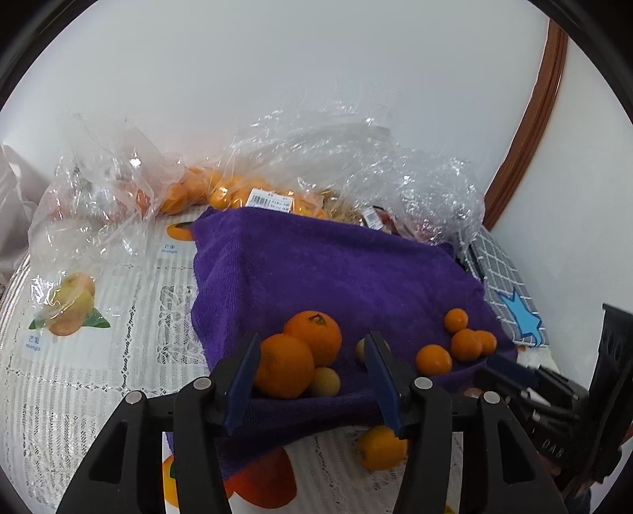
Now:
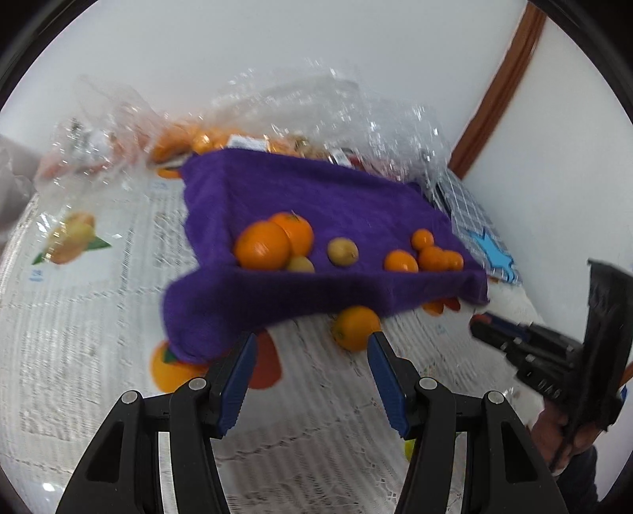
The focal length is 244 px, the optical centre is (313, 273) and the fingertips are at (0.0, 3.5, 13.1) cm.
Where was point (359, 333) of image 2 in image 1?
[384, 457]
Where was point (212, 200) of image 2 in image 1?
[226, 284]
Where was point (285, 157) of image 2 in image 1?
[311, 220]
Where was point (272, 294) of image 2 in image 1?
[292, 423]
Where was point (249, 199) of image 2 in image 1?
[268, 278]
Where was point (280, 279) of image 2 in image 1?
[301, 409]
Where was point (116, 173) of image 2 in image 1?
[119, 231]
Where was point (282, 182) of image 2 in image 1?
[306, 251]
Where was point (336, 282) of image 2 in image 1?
[364, 405]
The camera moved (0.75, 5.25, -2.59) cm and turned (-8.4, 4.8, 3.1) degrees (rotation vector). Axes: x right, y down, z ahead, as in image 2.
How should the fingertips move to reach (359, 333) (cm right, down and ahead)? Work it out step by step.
Match in image 1: (384, 457)
Lens distortion: too large to triangulate
Depth ≈ 15.8 cm
Right of the camera ≈ 3.1 cm
Down from the camera ≈ 4.0 cm
Offset = (right, down, depth) − fingertips = (3.1, 4.0, 15.8) − (0.0, 3.5, 13.1) = (3.1, 0.5, 2.7) cm
Between the fingers? no
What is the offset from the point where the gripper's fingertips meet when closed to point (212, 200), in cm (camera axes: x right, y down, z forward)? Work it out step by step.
Match in image 1: (226, 284)
Lens distortion: too large to triangulate
Depth ≈ 18.5 cm
Right of the camera ≈ -8.4 cm
Down from the camera ≈ -6.1 cm
Offset = (right, down, depth) − fingertips = (-8.4, -6.1, 18.5) − (0.0, 3.5, 13.1) = (-8.4, -9.6, 5.4) cm
Between the fingers? no
